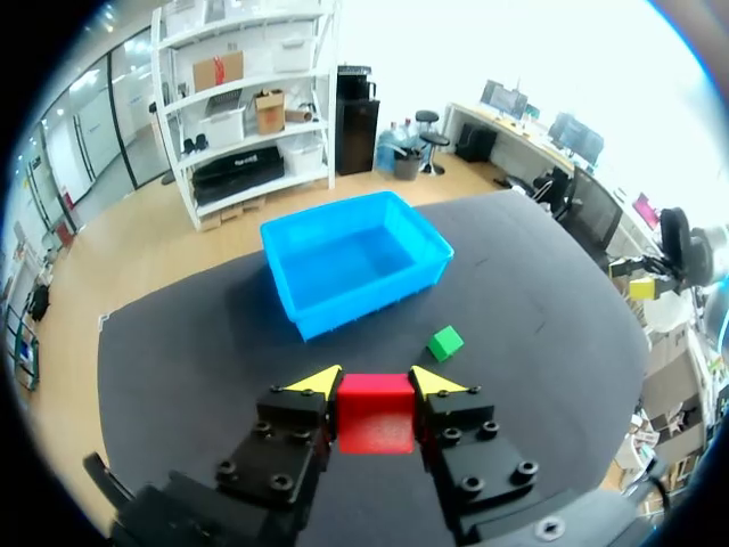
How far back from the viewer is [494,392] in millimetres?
261

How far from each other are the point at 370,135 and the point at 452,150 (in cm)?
132.0

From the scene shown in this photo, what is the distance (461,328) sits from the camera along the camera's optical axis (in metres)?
0.32

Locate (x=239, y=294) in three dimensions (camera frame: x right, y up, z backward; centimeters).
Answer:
(-20.5, -2.4, -32.2)

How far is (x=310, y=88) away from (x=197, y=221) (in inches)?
53.84

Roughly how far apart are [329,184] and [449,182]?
1137 mm

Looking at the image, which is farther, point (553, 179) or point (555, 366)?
point (553, 179)

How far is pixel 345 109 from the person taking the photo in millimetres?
1498

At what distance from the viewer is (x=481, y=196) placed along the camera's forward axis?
573 mm

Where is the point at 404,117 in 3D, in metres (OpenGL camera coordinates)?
(0.291, 1.582, -1.964)

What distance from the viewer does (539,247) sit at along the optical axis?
47.0 cm

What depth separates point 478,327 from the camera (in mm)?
324

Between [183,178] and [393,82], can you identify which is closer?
[183,178]

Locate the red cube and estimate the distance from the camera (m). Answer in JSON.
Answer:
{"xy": [376, 413], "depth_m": 0.093}

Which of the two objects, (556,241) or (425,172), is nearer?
(556,241)

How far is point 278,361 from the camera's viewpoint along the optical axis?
0.27 meters

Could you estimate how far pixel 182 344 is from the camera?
25.5cm

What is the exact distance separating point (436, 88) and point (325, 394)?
8.990 ft
